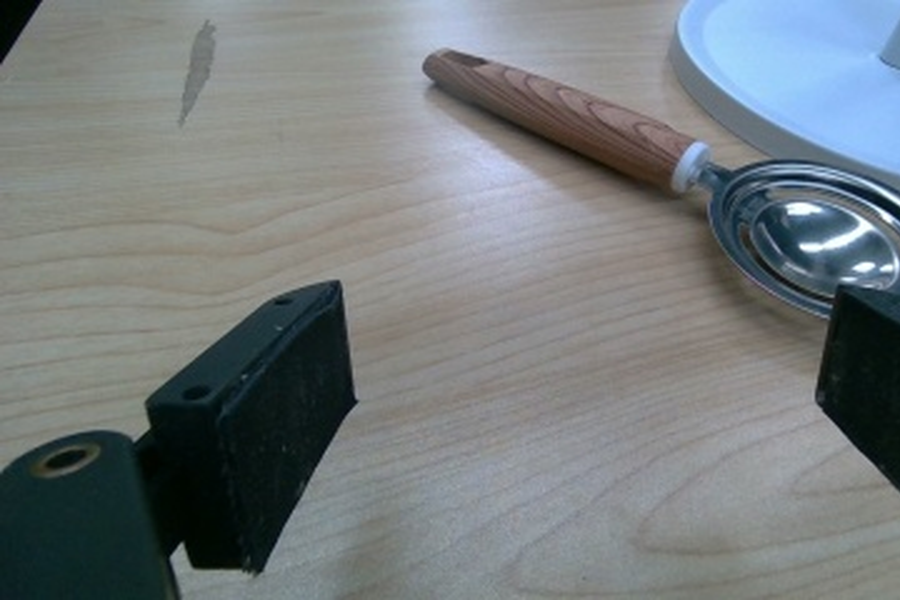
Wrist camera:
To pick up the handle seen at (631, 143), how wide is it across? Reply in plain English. That'd be about 2.0 cm.
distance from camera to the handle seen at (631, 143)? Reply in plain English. Close to 17.9 cm.
